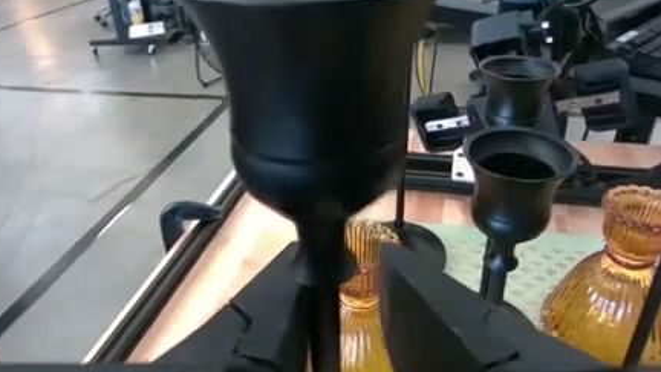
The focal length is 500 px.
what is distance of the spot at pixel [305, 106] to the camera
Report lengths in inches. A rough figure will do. 3 inches.
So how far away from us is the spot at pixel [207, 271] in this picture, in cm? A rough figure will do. 58 centimeters.
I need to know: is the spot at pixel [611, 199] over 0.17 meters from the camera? Yep.
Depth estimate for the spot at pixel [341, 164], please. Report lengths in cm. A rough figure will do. 7 centimeters.
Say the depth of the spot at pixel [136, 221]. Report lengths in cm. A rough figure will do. 211 centimeters.
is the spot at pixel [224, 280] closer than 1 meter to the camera Yep.
